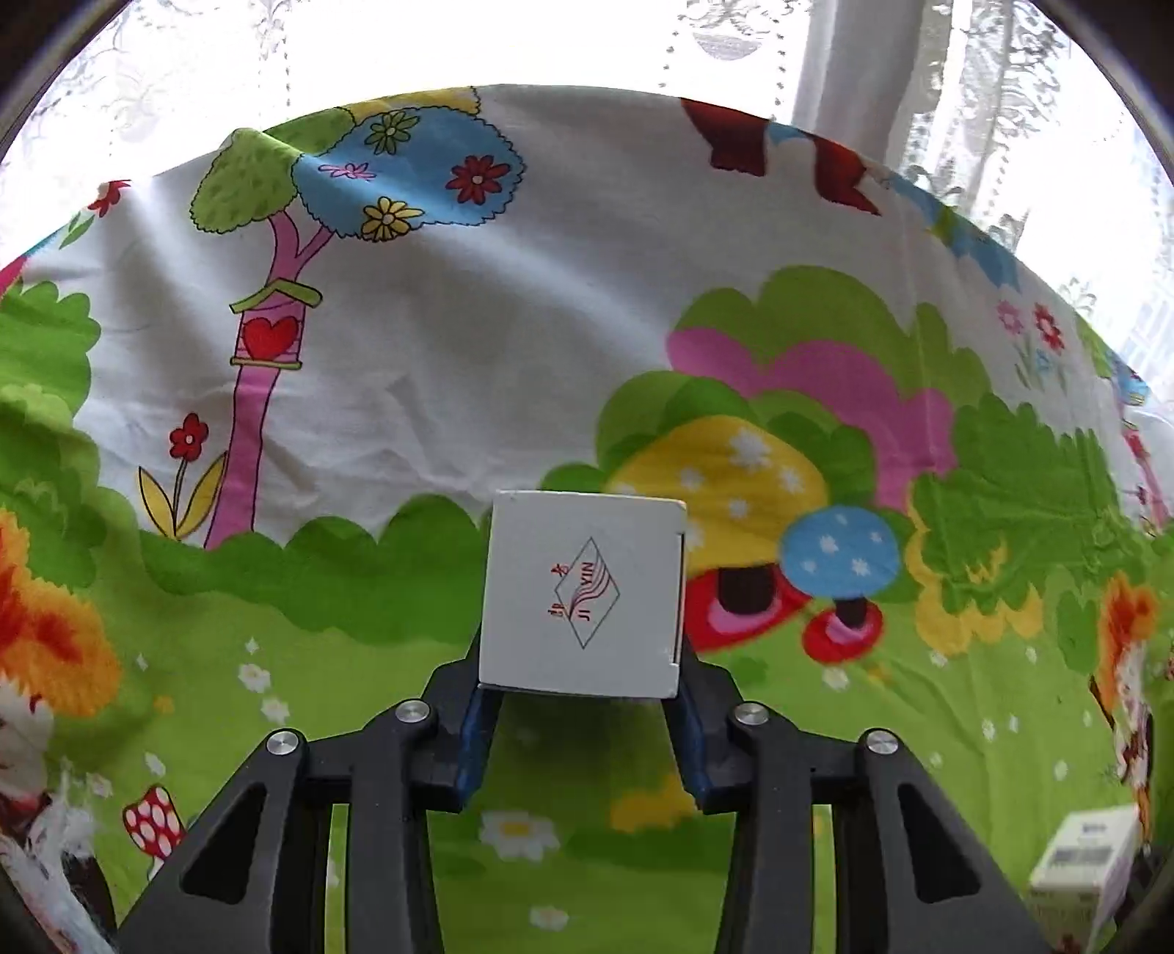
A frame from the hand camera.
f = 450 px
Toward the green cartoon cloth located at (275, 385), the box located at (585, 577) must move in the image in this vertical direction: up.
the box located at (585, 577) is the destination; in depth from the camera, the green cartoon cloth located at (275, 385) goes closer
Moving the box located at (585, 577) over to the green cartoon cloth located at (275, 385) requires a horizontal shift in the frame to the left.
